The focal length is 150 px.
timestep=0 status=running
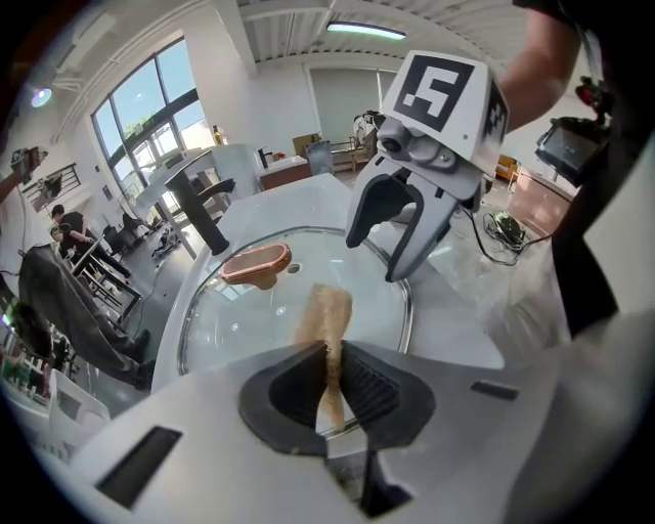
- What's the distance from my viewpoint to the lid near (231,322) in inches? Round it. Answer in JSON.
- {"value_in": 7}
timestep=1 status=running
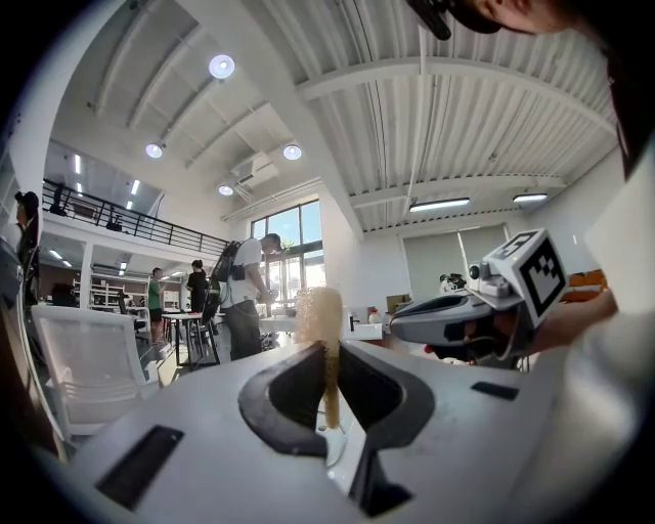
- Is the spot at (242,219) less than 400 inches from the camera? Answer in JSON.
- {"value": true}
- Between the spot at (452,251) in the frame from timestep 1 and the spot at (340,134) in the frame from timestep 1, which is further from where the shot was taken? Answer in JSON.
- {"value": "spot at (452,251) in the frame from timestep 1"}
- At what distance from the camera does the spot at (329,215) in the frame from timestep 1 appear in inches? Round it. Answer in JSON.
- {"value_in": 190}
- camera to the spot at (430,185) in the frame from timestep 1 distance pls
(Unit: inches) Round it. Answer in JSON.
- {"value_in": 88}
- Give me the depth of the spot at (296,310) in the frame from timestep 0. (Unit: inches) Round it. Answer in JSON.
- {"value_in": 7}
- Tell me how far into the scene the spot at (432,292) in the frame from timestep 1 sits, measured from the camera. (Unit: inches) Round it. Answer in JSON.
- {"value_in": 140}
